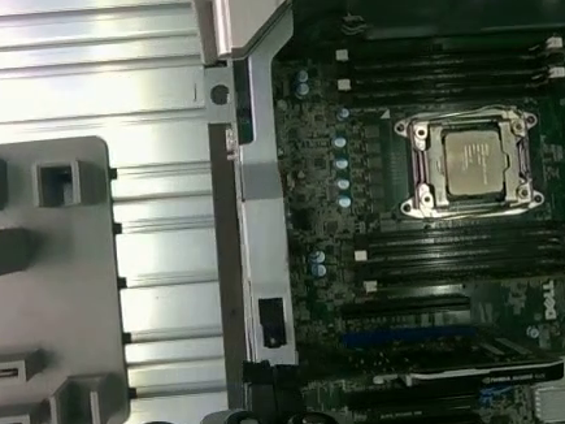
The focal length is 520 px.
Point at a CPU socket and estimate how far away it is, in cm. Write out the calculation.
Location: (470, 155)
Edge pixels: (412, 166), (528, 159)
Size in the image = sqrt((528 - 412)^2 + (166 - 159)^2) = 116 px
Actual size: about 8.3 cm
Depth = focal length * actual size / size in the image = 520 * 8.3 / 116 = 37.2 cm
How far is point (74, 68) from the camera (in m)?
0.377
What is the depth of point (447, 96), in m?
0.361
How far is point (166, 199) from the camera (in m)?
0.375
